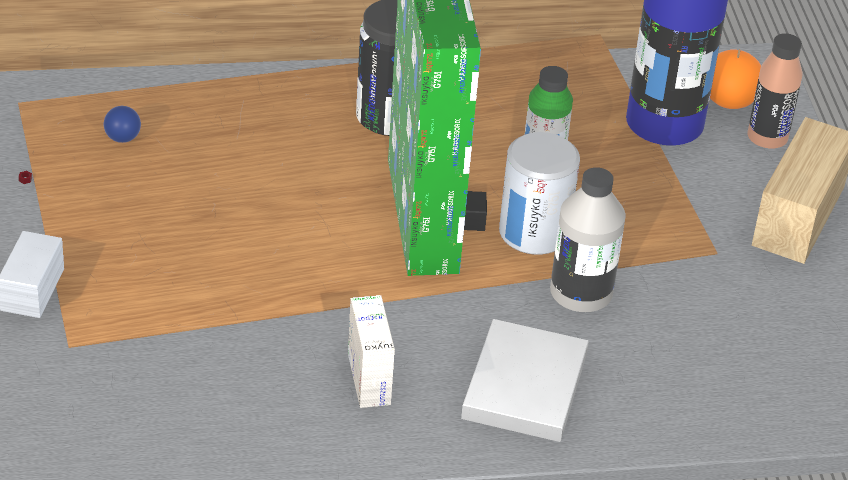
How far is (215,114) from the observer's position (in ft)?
7.805

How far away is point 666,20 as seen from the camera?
2279mm

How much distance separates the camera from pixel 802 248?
2244 millimetres

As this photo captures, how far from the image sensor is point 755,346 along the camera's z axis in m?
2.160

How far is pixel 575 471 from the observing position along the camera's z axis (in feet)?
6.637

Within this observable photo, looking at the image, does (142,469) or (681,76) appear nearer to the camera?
(142,469)

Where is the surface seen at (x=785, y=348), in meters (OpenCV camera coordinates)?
(0.361, 0.108, 2.160)

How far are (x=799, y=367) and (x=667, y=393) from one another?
0.142 meters

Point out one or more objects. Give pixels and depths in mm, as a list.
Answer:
- bottle (776, 93): 2343 mm
- box (370, 351): 2016 mm

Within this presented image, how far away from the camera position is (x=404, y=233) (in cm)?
221.5

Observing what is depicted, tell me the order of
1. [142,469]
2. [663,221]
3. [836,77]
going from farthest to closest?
1. [836,77]
2. [663,221]
3. [142,469]

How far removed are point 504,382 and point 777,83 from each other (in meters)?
0.504

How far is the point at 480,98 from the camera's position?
95.56 inches

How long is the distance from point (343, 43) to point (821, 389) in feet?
3.021

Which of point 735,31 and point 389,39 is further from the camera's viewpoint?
point 735,31

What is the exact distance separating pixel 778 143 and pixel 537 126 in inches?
11.04

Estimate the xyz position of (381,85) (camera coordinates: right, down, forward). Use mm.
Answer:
(-46, -166, 2317)

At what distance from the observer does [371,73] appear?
2.314 metres
